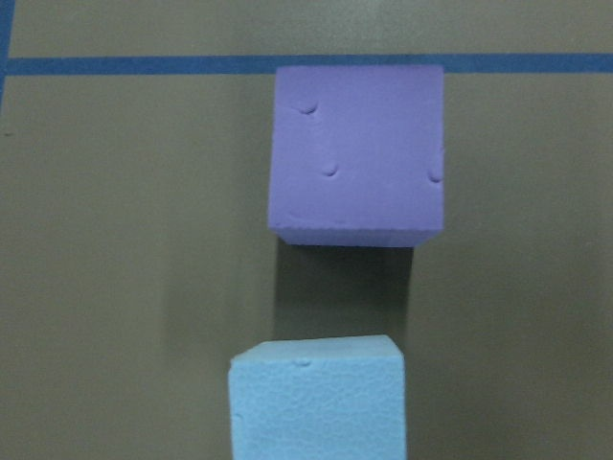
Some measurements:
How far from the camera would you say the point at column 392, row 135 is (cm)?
15.6 cm
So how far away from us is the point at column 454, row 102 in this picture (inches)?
8.7 in
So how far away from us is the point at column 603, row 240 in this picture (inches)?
8.1 in
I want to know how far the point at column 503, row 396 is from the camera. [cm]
20.1 cm
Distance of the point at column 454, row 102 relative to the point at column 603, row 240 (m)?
0.096 m
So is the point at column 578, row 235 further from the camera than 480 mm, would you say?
no
